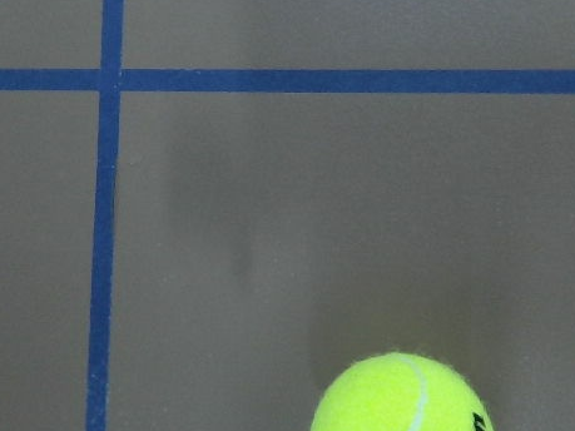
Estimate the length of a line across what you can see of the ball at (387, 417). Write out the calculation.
Physical size ≈ 5.8 cm
Edge pixels: (315, 417), (489, 417)
Size in the image = 489 − 315 = 174 px
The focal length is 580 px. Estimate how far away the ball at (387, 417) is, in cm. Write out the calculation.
Depth = focal length × physical size / size in the image = 580 × 5.8 / 174 = 19.3 cm
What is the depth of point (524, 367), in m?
0.23
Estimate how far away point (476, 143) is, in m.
0.23
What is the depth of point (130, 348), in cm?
24.2
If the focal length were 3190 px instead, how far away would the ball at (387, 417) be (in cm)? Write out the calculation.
Depth = focal length × physical size / size in the image = 3190 × 5.8 / 174 = 106.3 cm
